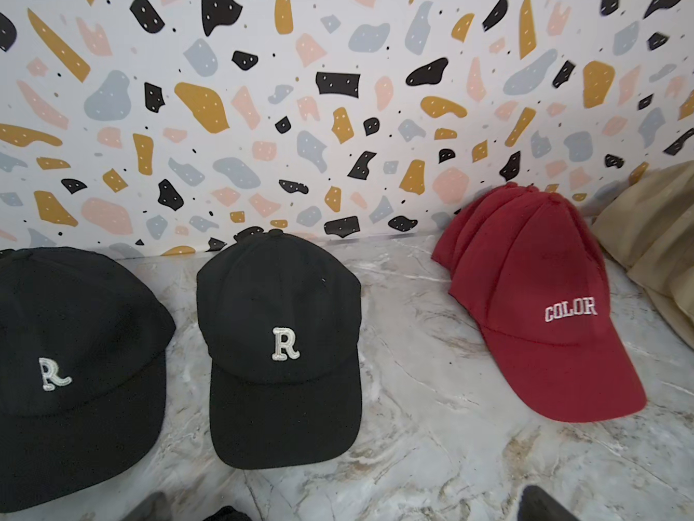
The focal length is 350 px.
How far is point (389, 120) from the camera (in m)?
0.44
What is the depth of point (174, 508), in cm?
31.5
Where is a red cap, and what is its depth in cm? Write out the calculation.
Pixel: (530, 278)
Opposite edges: (492, 355), (607, 280)
Apparent span = sqrt((607 - 492)^2 + (355 - 280)^2) = 137 px
Actual span ≈ 15.9 cm
Distance from the camera = focal length * actual span / apparent span = 350 * 15.9 / 137 = 40.6 cm
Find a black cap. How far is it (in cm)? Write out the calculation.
Pixel: (69, 330)
Opposite edges: (59, 247), (89, 485)
Apparent span = sqrt((89 - 59)^2 + (485 - 247)^2) = 240 px
Actual span ≈ 22.6 cm
Distance from the camera = focal length * actual span / apparent span = 350 * 22.6 / 240 = 33.0 cm
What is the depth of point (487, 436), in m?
0.36
